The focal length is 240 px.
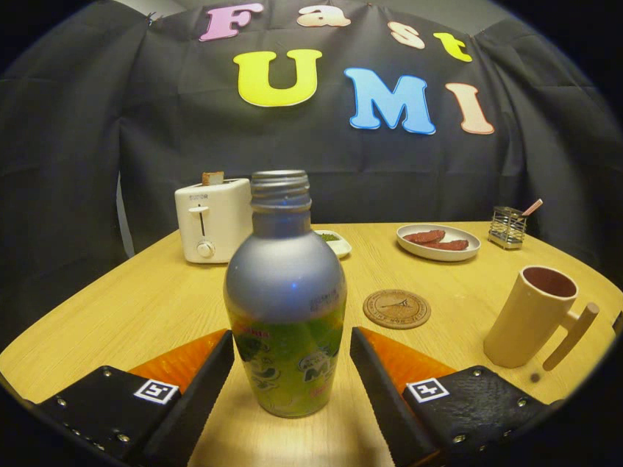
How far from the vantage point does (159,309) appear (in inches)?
10.69

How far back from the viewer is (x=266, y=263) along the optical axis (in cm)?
10.0

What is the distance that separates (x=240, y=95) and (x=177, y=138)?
0.269 m

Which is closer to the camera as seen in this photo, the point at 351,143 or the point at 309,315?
the point at 309,315

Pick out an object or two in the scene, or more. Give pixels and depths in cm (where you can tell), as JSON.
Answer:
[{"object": "small dish", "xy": [337, 243]}, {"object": "table", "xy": [125, 310], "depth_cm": 25.5}, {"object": "coaster", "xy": [396, 308], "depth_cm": 27.6}, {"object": "wire holder", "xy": [507, 227]}, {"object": "plate", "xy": [438, 242]}, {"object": "cup", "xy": [531, 316]}]

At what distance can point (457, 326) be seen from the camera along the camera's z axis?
230mm

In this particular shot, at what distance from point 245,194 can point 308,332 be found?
0.417m

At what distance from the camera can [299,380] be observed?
0.111 metres

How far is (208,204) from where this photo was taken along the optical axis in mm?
386

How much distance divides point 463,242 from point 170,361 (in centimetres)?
55.3

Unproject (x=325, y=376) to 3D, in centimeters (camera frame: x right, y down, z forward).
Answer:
(1.0, 9.9, 12.1)

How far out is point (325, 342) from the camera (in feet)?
0.355

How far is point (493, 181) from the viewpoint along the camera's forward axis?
781mm

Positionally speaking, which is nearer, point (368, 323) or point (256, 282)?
point (256, 282)

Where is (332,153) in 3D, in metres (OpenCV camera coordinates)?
(0.072, -0.297, 0.739)

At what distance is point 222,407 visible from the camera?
137mm

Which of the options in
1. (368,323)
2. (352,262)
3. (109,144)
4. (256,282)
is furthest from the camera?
(109,144)

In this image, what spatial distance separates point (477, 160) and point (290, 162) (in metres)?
0.743
